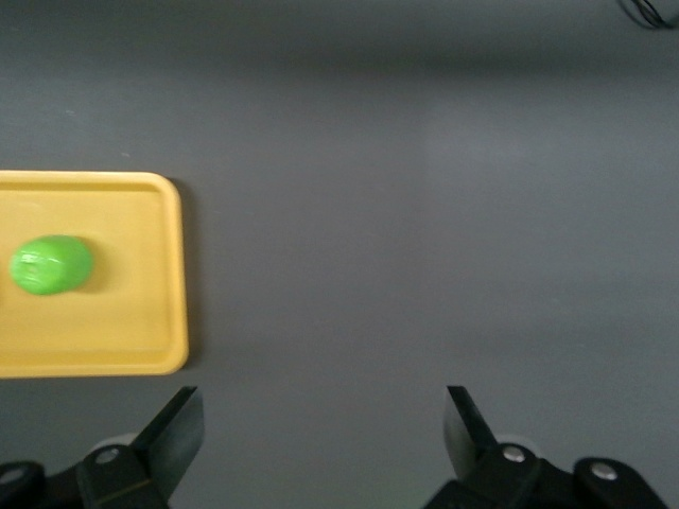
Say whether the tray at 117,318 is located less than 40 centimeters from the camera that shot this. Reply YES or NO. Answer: NO
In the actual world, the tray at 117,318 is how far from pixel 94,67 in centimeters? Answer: about 32.6 centimeters
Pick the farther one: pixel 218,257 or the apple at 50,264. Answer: pixel 218,257
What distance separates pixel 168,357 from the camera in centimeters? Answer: about 54.8 centimeters
